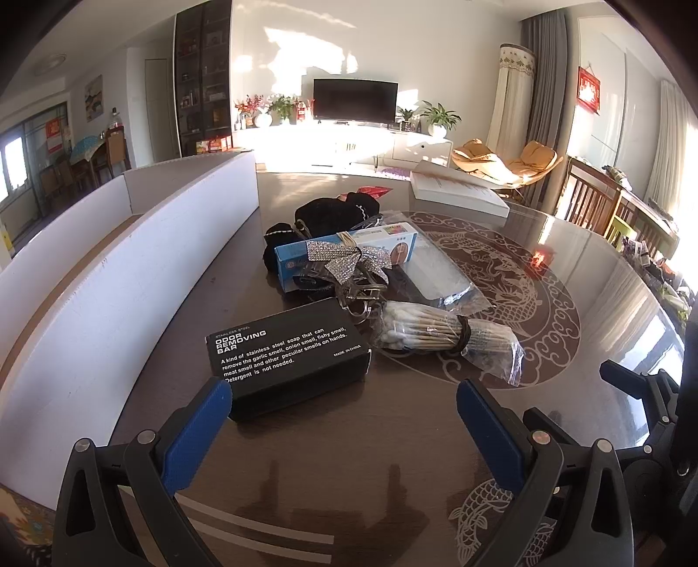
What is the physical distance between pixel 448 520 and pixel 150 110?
510.6cm

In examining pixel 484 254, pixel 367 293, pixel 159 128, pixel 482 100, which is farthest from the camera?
pixel 159 128

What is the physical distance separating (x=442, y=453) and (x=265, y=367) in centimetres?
12.9

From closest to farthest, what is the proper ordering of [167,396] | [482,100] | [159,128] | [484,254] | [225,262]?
[167,396], [225,262], [484,254], [482,100], [159,128]

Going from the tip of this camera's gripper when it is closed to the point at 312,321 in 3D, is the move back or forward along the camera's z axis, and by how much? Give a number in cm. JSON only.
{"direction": "forward", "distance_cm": 5.8}

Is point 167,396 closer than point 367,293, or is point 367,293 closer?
point 167,396

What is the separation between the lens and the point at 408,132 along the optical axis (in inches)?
91.86

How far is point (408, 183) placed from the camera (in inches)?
21.71

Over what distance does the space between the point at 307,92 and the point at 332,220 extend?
299.9 centimetres

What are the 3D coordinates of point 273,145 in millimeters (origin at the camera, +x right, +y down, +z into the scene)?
(-749, -1729, 2519)

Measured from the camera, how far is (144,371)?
17.9cm

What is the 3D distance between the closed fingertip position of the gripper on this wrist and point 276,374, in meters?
0.05

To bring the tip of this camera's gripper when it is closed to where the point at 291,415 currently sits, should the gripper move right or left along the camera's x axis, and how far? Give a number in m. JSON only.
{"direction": "left", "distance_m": 0.033}

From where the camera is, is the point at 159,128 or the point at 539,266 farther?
the point at 159,128

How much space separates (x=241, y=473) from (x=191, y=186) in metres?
0.25

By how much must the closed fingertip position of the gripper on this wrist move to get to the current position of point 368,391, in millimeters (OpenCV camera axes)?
(20, 28, 54)

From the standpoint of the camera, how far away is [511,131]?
1853 mm

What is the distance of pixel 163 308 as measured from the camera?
8.12 inches

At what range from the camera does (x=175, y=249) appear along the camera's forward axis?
212 mm

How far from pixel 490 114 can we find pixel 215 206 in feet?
10.30

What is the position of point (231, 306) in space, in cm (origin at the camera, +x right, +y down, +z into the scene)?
(-10.5, 0.3, 24.2)

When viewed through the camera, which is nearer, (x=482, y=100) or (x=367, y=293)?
(x=367, y=293)

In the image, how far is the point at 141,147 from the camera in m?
2.81

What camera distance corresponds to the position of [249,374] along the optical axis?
15.3cm

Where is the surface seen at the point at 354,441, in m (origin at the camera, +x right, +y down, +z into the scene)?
(0.008, 0.089, 0.156)

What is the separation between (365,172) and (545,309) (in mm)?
2503

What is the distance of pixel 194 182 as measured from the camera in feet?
0.74
